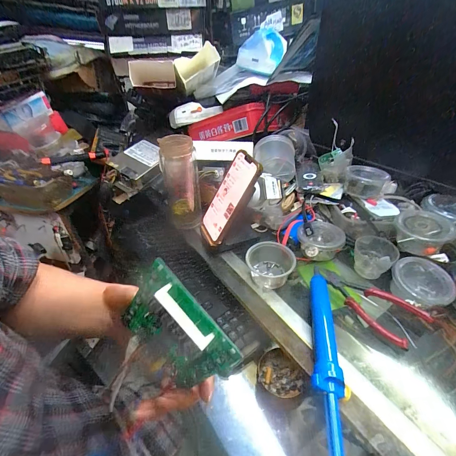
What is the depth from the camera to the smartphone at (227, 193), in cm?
47.7
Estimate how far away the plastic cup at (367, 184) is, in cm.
50.0
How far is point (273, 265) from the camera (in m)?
0.417
